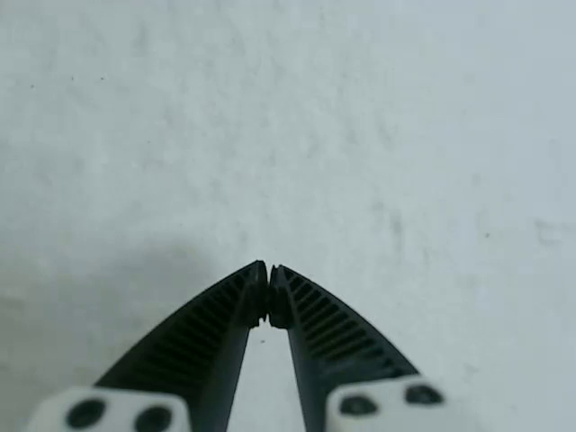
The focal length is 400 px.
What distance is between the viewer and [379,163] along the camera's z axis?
19.9cm

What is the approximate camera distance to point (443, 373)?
18.9 cm

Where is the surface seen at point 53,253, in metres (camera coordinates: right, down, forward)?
(-0.090, 0.014, 0.149)

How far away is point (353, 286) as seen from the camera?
18.4cm

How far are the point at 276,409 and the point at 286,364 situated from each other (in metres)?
0.02

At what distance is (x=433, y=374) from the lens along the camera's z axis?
7.38 inches

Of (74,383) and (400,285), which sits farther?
(400,285)

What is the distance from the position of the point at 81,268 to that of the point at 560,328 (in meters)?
0.23

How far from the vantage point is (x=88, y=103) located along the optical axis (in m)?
0.16

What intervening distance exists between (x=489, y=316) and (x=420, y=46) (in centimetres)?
14.5

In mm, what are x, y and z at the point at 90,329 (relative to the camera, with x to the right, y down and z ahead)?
(-76, 41, 148)

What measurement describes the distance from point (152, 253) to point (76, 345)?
41 mm

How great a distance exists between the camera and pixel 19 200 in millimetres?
150

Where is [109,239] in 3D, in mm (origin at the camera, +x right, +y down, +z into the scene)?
(-73, 9, 156)

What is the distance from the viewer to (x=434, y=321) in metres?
0.19

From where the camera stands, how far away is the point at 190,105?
17.6 centimetres

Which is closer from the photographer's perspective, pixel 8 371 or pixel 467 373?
pixel 8 371

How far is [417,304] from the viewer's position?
19.2 cm

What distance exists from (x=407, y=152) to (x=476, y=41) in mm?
86

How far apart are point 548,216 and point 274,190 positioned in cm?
15.7
